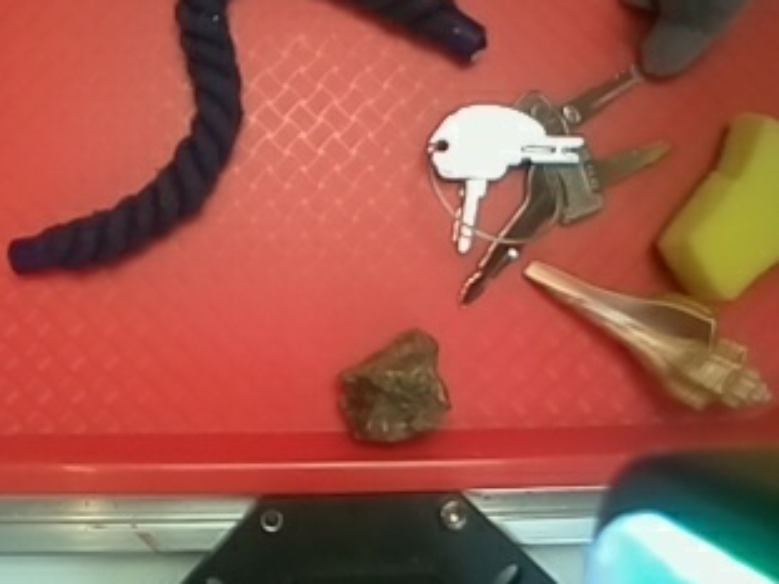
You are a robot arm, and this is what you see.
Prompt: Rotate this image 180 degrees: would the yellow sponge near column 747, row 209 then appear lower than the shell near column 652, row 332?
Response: yes

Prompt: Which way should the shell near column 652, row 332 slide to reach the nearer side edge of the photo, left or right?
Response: right

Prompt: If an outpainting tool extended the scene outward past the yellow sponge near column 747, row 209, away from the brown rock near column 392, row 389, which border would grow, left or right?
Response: right

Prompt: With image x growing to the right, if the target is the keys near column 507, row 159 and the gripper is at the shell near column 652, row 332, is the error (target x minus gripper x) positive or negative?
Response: negative

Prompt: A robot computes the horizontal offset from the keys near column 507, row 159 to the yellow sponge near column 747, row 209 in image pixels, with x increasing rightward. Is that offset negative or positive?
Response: positive

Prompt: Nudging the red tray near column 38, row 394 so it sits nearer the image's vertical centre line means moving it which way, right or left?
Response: right

